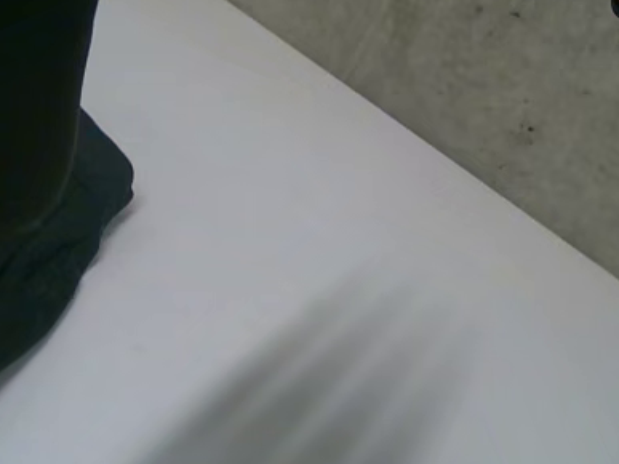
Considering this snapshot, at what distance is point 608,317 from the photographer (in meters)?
0.56

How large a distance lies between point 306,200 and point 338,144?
10.9 cm

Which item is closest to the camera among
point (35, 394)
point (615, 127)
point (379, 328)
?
point (35, 394)

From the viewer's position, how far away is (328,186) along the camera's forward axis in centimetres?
52.5

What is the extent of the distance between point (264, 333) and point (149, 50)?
1.099ft

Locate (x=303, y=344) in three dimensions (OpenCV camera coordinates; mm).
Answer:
(-3, 67, 392)

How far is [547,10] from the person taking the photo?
58.2 cm

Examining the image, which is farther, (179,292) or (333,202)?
(333,202)

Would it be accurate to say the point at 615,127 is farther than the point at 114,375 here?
Yes

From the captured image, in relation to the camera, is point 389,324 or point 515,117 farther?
point 515,117

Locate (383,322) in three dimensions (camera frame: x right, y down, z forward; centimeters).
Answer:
(5.1, 6.1, 43.3)

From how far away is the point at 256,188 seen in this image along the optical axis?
19.08 inches

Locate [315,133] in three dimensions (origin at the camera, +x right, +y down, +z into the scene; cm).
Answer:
(0.6, -9.1, 58.1)

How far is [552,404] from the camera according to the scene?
0.45 metres

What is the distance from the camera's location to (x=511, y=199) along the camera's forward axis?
26.04 inches

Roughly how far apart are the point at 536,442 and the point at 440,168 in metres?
0.30

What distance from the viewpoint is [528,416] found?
0.43 m

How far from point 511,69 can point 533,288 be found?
228 mm

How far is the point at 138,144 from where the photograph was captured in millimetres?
472

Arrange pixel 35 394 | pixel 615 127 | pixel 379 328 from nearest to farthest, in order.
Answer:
1. pixel 35 394
2. pixel 379 328
3. pixel 615 127

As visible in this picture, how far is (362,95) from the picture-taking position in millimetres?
717

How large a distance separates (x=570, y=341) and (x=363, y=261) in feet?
0.64

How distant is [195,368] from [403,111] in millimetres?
433
